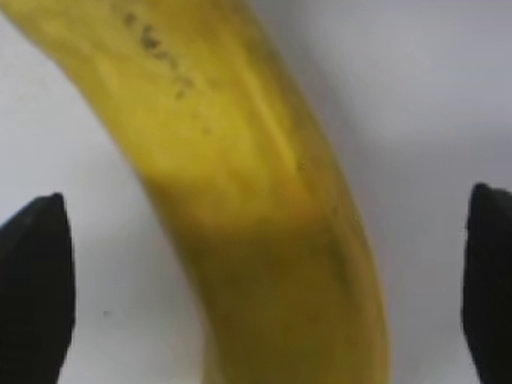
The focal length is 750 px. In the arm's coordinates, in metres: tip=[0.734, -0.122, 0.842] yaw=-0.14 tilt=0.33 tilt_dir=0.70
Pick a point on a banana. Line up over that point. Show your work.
Banana: pixel (200, 116)
Spot straight below the gripper: (262, 232)
Error right in the picture ~ -0.010 m
Error up in the picture ~ 0.020 m
Picture right, in the arm's axes = (cos(yaw), sin(yaw)) = (cos(-0.14), sin(-0.14)) = (0.990, -0.140)
Picture up, in the arm's axes = (-sin(yaw), cos(yaw)) = (0.140, 0.990)
Move = error right * picture right + error up * picture up = -0.010 * (0.990, -0.140) + 0.020 * (0.140, 0.990) = (-0.007, 0.021) m
Goal = tip + move = (0.734, -0.122) + (-0.007, 0.021) = (0.727, -0.101) m
Length of the move = sqrt((-0.007)**2 + 0.021**2) = 0.022 m
Already lined up (within 0.02 m)? 0.022 >= 0.02, so no
